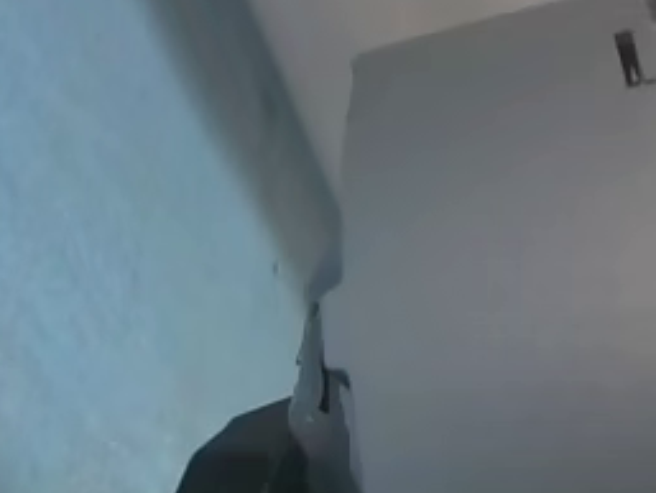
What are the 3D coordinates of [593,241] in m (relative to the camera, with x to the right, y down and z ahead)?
(0.020, 0.000, 0.075)

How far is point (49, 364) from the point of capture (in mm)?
228

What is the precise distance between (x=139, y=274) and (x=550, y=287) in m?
0.23

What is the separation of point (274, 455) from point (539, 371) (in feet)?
0.08

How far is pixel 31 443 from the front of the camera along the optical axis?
210 millimetres

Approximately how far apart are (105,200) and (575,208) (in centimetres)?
22.8

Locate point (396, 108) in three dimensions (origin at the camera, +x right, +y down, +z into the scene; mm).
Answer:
(6, -12, 91)

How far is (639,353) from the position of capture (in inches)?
2.75

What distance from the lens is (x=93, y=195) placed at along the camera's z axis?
0.928ft

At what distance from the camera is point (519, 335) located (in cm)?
7.3

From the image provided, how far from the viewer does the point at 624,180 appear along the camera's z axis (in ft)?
0.26

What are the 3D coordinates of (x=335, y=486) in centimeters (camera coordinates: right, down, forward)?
(0.1, 2.0, 8.3)

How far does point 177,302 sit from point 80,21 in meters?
0.09

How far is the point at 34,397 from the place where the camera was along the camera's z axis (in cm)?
21.7

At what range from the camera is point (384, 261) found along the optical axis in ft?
0.26

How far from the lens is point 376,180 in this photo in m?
0.09
